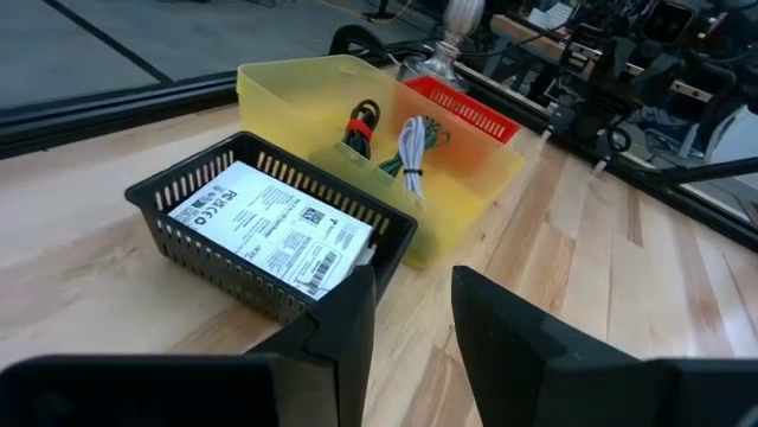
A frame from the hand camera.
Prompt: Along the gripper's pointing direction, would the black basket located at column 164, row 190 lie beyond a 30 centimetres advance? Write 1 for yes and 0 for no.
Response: 0

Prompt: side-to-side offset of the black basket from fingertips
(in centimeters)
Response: 14.5 centimetres to the left, roughly.

